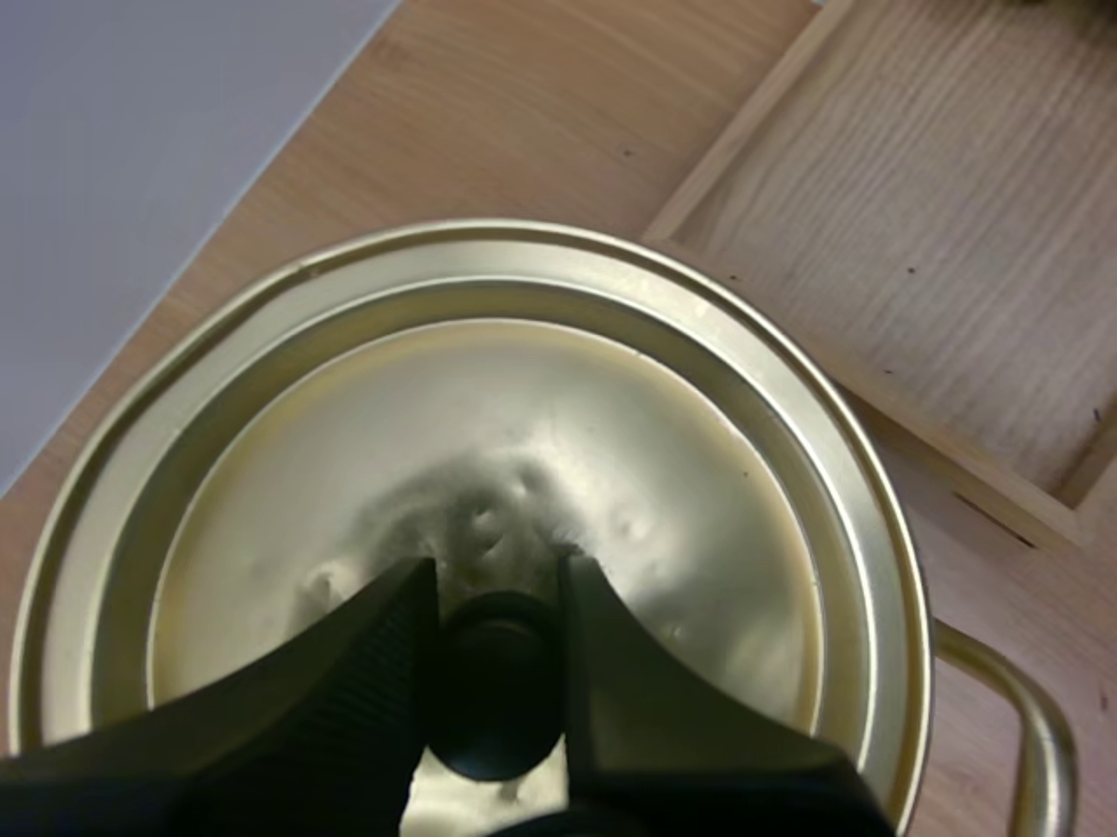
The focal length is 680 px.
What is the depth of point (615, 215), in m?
0.247
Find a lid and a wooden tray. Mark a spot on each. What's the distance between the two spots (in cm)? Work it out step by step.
Lid: pixel (482, 396), depth ≈ 14.0 cm
Wooden tray: pixel (904, 196), depth ≈ 22.7 cm
Gap in the image plane ≈ 14.9 cm
Depth gap = 22.7 − 14.0 = 8.7 cm
Distance = √(gap in the image plane² + depth gap²) = √(14.9² + 8.7²) = 17.3 cm
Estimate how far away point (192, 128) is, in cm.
27.2
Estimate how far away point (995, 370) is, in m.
0.216
